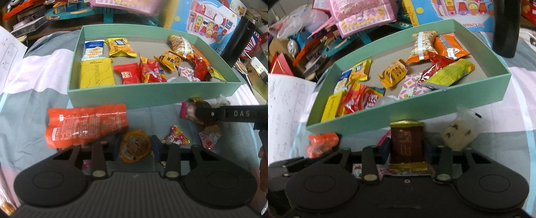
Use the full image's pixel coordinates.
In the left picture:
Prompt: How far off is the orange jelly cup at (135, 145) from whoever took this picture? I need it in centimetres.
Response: ~14.9 centimetres

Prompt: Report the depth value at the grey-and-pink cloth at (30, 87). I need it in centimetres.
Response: ~18.9 centimetres

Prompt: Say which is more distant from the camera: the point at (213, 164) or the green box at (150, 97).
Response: The green box at (150, 97)

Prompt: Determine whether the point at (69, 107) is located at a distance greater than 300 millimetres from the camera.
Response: No

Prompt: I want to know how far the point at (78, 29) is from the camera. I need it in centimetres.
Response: ~35.3 centimetres

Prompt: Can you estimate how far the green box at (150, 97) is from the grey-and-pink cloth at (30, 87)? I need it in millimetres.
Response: ~245 millimetres

